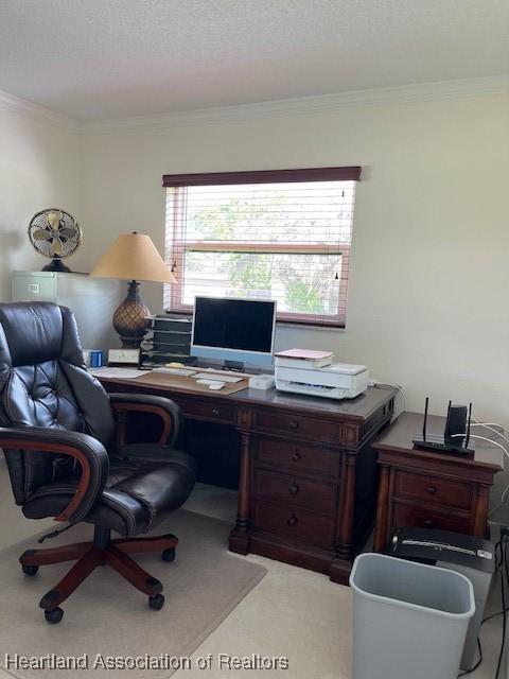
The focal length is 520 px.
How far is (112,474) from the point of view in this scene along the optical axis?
2102 mm

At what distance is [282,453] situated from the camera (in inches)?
91.2

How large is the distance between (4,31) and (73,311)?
4.91ft

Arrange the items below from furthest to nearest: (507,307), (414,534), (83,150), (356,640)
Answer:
(83,150) > (507,307) > (414,534) > (356,640)

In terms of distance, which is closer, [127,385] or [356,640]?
[356,640]

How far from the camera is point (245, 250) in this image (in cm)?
319

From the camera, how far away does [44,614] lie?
6.15 feet

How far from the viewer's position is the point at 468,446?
209 centimetres

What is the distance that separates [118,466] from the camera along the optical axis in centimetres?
220

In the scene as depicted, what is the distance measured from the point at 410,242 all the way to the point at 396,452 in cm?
122

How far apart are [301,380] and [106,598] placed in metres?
1.20

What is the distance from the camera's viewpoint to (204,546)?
2.42m

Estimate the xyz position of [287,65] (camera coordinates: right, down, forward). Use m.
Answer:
(0.16, -1.32, 2.49)

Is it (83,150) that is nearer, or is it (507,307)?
(507,307)

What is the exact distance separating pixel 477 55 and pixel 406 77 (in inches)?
14.6

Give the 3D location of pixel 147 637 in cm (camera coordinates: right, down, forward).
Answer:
(-37, 104, 180)

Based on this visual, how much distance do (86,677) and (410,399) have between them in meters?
1.97

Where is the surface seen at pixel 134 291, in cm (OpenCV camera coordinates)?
(-72, -29, 309)

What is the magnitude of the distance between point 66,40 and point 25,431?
1771 mm

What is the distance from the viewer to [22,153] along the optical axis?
10.9ft

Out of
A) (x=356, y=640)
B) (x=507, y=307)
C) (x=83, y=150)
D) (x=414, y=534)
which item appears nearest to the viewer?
(x=356, y=640)

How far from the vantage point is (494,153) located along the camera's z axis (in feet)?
8.39

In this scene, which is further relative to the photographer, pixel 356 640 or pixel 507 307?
pixel 507 307
